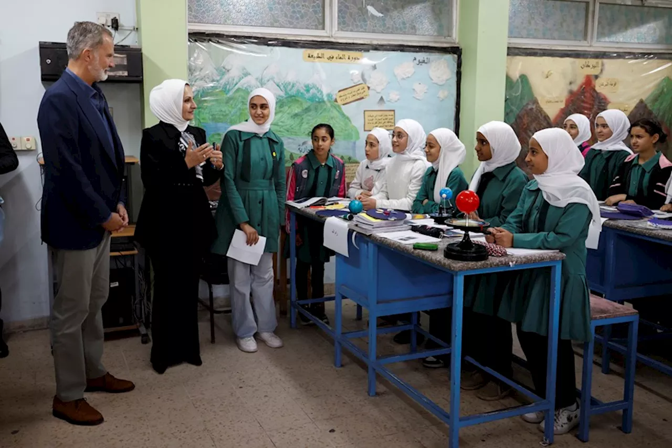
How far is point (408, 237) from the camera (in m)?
2.840
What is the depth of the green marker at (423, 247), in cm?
260.0
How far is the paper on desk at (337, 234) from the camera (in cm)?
329.7
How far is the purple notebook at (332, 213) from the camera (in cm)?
354.5
